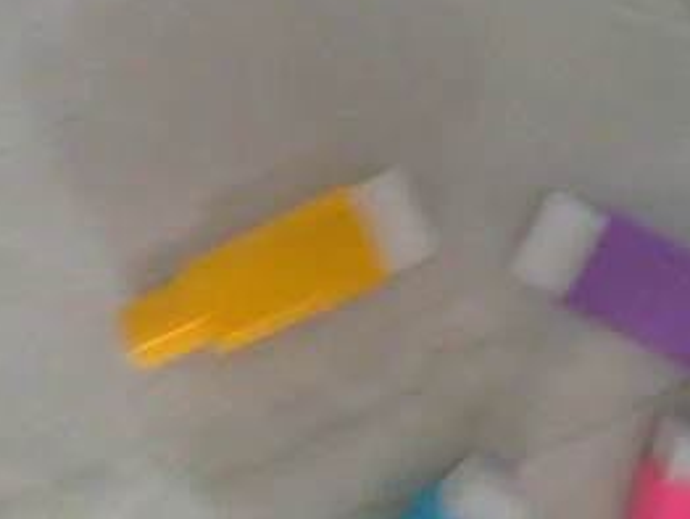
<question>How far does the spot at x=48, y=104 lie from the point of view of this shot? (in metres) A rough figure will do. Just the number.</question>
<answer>0.14</answer>
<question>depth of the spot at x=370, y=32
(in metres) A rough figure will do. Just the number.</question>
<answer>0.14</answer>
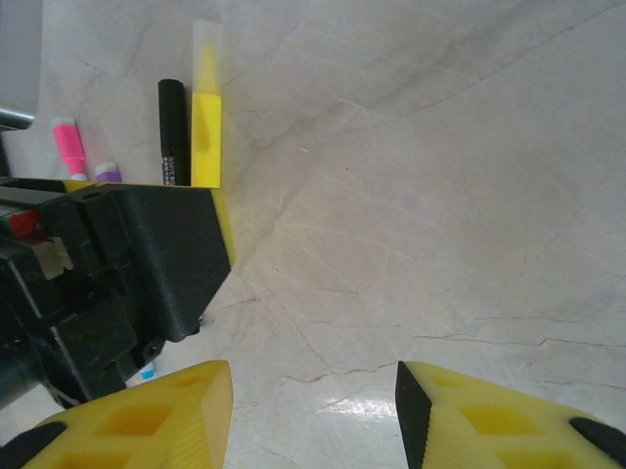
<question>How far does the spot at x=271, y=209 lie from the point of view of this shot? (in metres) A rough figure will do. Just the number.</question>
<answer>0.20</answer>
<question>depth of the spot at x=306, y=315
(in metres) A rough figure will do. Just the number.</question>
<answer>0.20</answer>
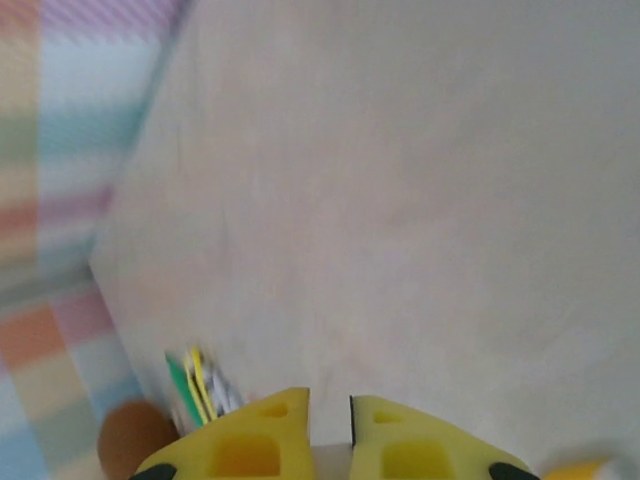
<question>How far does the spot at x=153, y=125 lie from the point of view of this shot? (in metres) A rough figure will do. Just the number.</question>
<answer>0.39</answer>
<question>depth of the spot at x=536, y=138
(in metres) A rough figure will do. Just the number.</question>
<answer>0.15</answer>
